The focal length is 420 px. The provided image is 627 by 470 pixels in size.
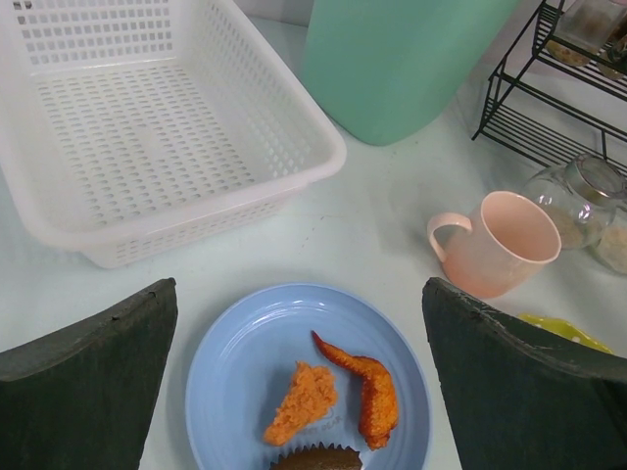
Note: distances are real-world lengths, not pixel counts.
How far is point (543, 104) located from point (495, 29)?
331 mm

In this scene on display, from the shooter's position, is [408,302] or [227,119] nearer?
[408,302]

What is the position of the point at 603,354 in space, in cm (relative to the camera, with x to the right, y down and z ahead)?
(5.7, 2.4, 8.4)

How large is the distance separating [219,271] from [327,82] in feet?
0.945

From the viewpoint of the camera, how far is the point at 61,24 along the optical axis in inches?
17.86

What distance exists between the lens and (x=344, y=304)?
1.289ft

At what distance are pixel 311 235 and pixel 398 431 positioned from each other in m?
0.205

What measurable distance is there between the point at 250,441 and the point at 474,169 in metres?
0.458

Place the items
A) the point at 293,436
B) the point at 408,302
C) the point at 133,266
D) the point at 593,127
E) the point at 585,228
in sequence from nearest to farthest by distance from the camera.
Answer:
the point at 293,436 → the point at 133,266 → the point at 408,302 → the point at 585,228 → the point at 593,127

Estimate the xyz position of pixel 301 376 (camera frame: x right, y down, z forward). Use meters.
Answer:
(-0.010, 0.109, 0.323)

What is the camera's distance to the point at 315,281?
0.420 metres

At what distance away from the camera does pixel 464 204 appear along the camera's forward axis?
545mm

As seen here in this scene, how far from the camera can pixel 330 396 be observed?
325 millimetres

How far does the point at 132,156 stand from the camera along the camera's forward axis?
0.444 meters

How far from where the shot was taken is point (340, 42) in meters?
0.489

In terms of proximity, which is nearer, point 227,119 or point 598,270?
point 227,119

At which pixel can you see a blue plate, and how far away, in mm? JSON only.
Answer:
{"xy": [209, 362], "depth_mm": 332}

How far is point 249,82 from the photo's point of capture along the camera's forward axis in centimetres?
46.4
